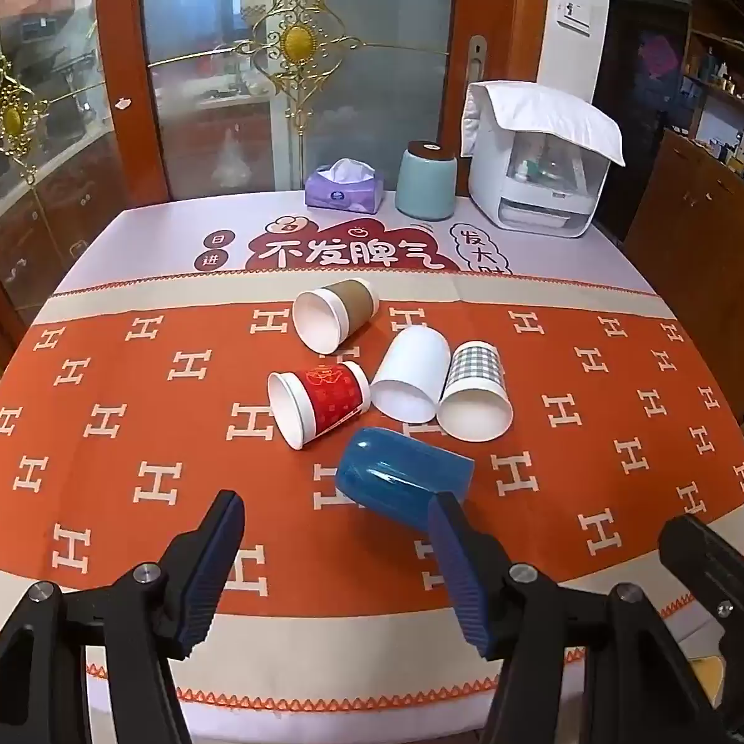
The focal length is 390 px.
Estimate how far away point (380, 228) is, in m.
0.637
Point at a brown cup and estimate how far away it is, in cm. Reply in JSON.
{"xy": [335, 312], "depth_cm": 39.4}
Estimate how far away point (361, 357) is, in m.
0.442
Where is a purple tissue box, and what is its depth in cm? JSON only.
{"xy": [345, 191], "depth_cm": 64.1}
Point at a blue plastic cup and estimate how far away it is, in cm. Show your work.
Pixel: (401, 478)
Endpoints: (388, 518), (417, 440)
Size in pixels = √((417 - 388)² + (518 - 440)²) = 83 px
Actual size ≈ 6.7 cm
Depth = focal length · actual size / size in pixels = 390 · 6.7 / 83 = 31.5 cm
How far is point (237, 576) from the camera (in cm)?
29.1
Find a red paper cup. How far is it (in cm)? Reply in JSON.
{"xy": [320, 401], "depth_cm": 33.3}
